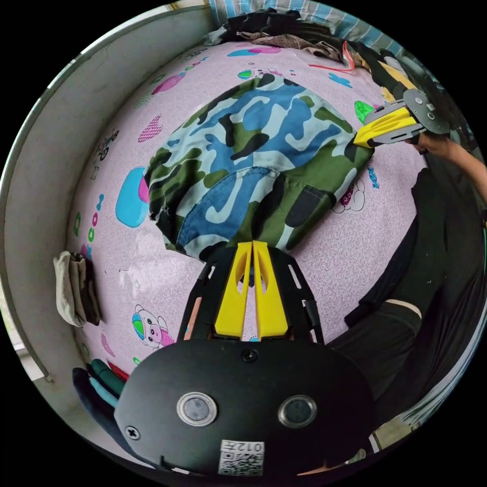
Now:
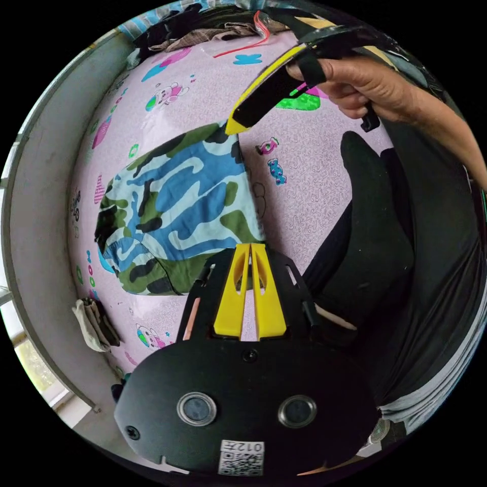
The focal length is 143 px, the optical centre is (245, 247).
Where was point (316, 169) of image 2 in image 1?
[395, 186]
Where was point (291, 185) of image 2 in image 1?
[381, 191]
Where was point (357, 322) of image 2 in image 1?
[424, 312]
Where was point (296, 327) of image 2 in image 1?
on the gripper
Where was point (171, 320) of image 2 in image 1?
hidden
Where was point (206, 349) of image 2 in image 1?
on the gripper
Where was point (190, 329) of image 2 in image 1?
on the gripper
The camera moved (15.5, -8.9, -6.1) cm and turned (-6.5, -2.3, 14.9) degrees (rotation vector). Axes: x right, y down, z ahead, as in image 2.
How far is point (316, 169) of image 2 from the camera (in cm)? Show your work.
Match in image 1: (395, 186)
Lens distortion: too large to triangulate
Depth by eye ≈ 20.8 cm
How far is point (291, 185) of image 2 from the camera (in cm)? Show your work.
Match in image 1: (381, 191)
Lens distortion: too large to triangulate
Depth by eye ≈ 22.1 cm
